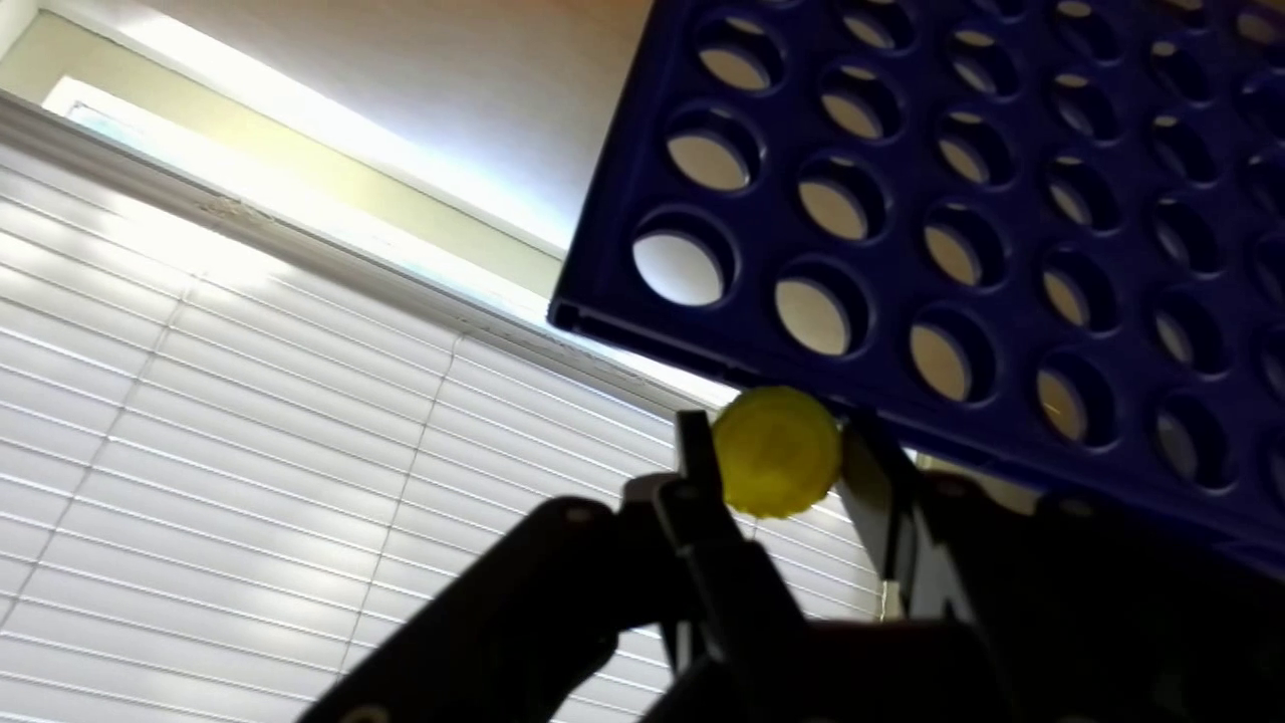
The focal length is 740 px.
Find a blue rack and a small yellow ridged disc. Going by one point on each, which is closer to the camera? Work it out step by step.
Blue rack: pixel (1046, 137), depth ~ 20.2 cm
Small yellow ridged disc: pixel (774, 428), depth ~ 15.2 cm
Comparison: 15.2 < 20.2
Closer: small yellow ridged disc
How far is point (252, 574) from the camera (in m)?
0.510
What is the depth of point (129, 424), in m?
0.498
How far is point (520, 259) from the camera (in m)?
0.691
